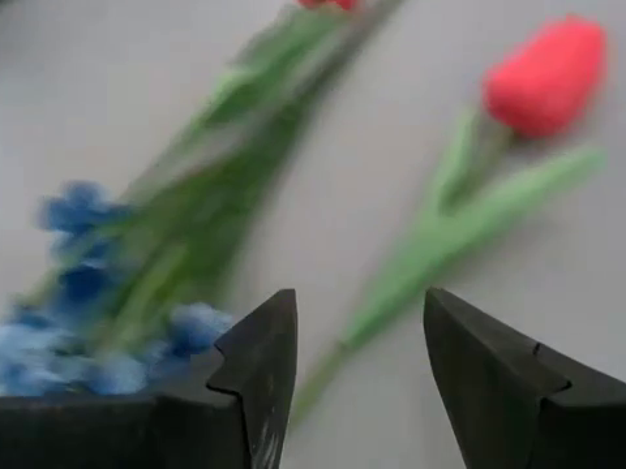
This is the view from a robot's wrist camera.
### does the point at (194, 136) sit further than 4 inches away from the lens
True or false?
true

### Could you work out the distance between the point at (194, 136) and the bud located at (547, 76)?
around 6.3 inches

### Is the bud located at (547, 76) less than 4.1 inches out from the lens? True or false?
false

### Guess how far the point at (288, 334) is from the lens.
around 3.5 inches

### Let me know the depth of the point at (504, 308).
around 5.6 inches

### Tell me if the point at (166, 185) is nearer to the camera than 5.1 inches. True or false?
false

